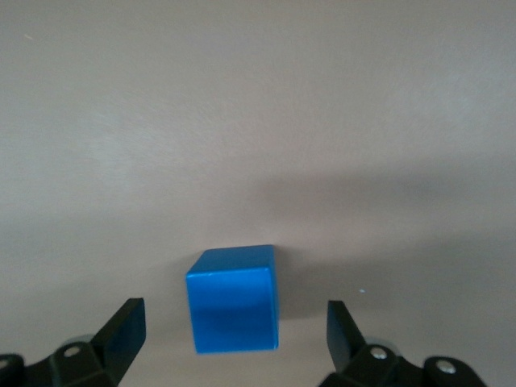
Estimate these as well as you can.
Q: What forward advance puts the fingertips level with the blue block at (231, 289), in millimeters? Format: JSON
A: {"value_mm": 13}
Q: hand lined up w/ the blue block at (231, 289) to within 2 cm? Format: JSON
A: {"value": true}
